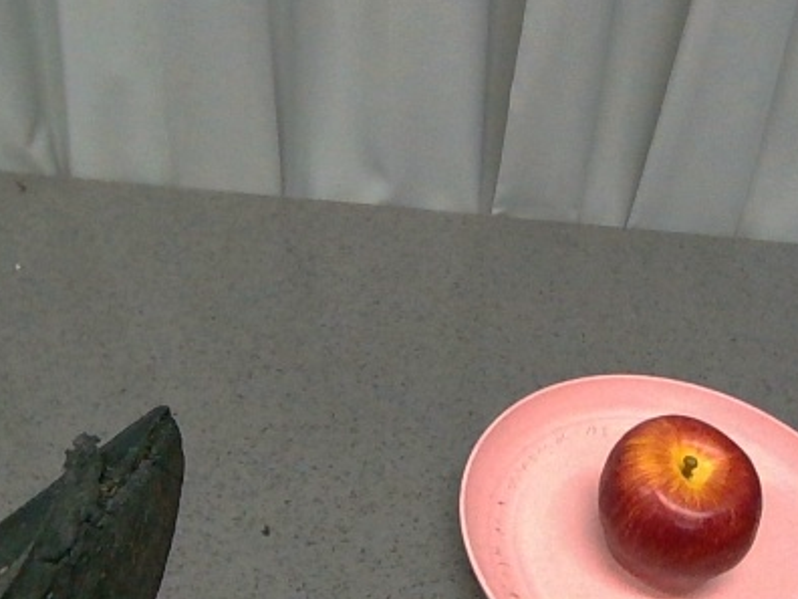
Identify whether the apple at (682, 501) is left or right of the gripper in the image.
right
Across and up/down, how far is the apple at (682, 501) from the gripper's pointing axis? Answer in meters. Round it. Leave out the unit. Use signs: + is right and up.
[0.11, -0.21]
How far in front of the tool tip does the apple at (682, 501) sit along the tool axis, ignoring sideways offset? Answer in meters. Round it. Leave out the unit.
0.20
